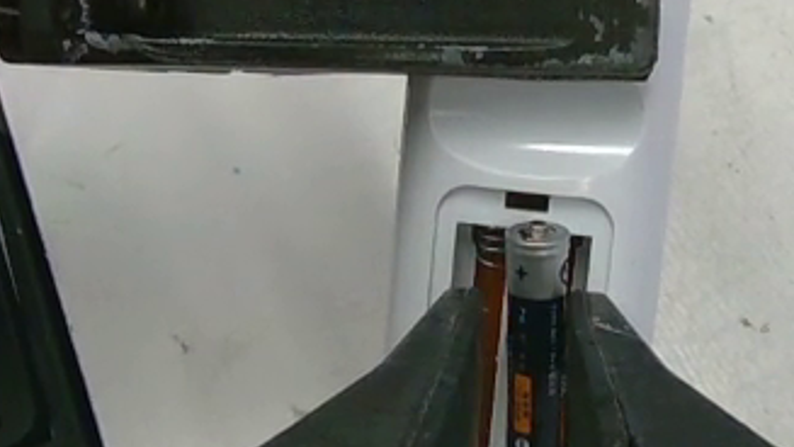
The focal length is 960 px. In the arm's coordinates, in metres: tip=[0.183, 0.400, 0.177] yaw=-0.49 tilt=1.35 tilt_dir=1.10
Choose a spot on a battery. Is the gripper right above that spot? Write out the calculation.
Battery: pixel (537, 246)
Going straight down, the gripper lands at: (522, 316)
Gap right in the picture ≈ 0.002 m
Gap up in the picture ≈ 0.008 m
Picture right, in the arm's axes = (cos(yaw), sin(yaw)) = (cos(-0.49), sin(-0.49)) = (0.882, -0.471)
Picture up, in the arm's axes = (-sin(yaw), cos(yaw)) = (0.471, 0.882)
Move = gap right * picture right + gap up * picture up = 0.002 * (0.882, -0.471) + 0.008 * (0.471, 0.882) = (0.006, 0.006) m
New position = tip + move = (0.183, 0.400) + (0.006, 0.006) = (0.189, 0.406) m
Distance to move = sqrt(0.006^2 + 0.006^2) = 0.008 m
Lined up (within 0.02 m)? 0.008 < 0.02, so yes
